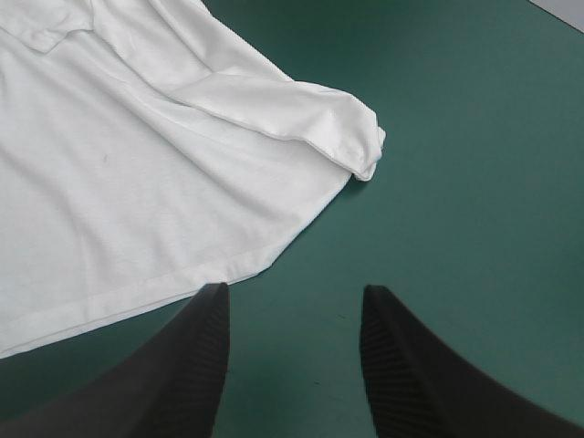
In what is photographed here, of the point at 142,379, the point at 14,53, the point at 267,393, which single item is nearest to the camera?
the point at 142,379

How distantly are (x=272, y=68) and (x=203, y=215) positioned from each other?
158 mm

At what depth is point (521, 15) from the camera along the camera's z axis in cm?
52.3

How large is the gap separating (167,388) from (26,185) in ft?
1.296

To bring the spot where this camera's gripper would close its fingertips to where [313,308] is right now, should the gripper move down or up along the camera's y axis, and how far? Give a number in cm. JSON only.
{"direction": "down", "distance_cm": 6.2}

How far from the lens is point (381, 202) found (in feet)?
1.386

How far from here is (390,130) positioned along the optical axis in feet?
1.482

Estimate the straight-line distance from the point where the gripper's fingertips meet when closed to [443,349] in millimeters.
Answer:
45

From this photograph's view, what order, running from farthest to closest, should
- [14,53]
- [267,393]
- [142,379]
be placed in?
1. [14,53]
2. [267,393]
3. [142,379]

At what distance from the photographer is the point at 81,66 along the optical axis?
44.9cm

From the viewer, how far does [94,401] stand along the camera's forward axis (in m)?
0.068

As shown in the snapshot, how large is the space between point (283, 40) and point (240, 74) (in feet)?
0.236

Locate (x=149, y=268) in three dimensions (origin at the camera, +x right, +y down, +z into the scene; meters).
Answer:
(-0.120, 0.060, 0.383)

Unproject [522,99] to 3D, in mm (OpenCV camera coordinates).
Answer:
(243, -103, 478)

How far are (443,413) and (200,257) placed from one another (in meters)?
0.339

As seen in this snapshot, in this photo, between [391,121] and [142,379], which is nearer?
[142,379]

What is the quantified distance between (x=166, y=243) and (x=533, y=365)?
0.327 m

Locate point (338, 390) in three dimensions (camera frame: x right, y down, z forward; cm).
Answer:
(3.7, 15.3, 36.1)

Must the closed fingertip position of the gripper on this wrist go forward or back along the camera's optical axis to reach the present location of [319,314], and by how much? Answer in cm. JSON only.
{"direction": "forward", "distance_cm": 25.8}

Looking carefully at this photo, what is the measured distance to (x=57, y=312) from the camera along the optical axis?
36.5 centimetres

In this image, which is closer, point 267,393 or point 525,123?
point 267,393

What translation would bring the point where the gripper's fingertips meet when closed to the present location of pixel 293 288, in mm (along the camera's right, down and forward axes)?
(1, 46, 264)

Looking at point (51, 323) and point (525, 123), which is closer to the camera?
point (51, 323)

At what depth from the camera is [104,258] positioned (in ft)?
1.258

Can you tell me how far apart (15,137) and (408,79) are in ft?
1.266

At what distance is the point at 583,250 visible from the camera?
1.383 feet

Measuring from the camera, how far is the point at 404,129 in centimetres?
45.4
